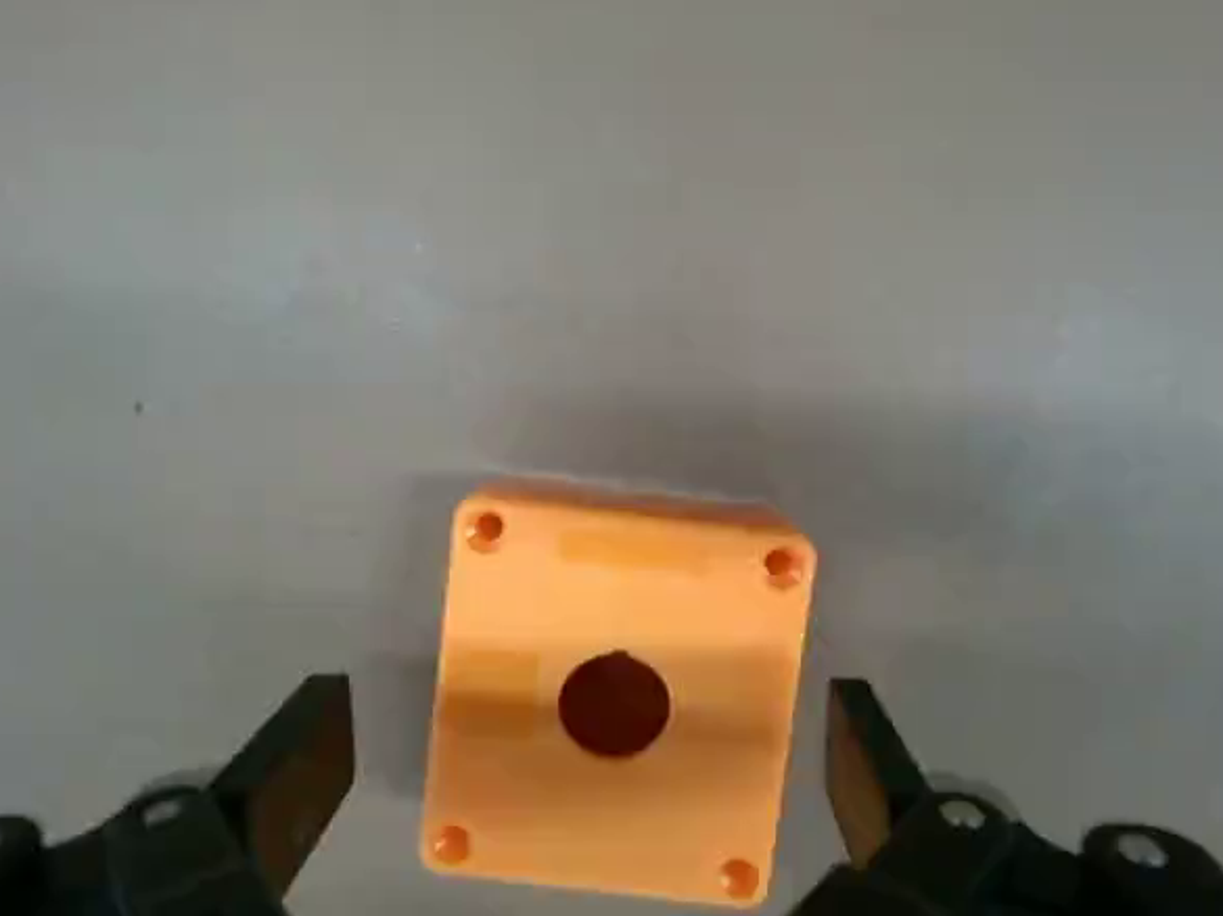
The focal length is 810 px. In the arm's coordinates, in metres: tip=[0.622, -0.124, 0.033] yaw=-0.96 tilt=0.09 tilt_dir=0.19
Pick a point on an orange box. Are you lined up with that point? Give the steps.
Orange box: pixel (626, 634)
Where the gripper would land: (595, 676)
Error right in the image ≈ 0.006 m
Error up in the image ≈ 0.010 m
Image right, in the arm's axes = (cos(yaw), sin(yaw)) = (cos(-0.96), sin(-0.96)) = (0.574, -0.819)
Image up, in the arm's axes = (-sin(yaw), cos(yaw)) = (0.819, 0.574)
Move = error right × image right + error up × image up = 0.006 × (0.574, -0.819) + 0.010 × (0.819, 0.574) = (0.012, 0.001) m
Goal = tip + move = (0.622, -0.124) + (0.012, 0.001) = (0.634, -0.123) m
Length of the move = √(0.012² + 0.001²) = 0.012 m
Lined up (within 0.02 m)? 0.012 < 0.02, so yes
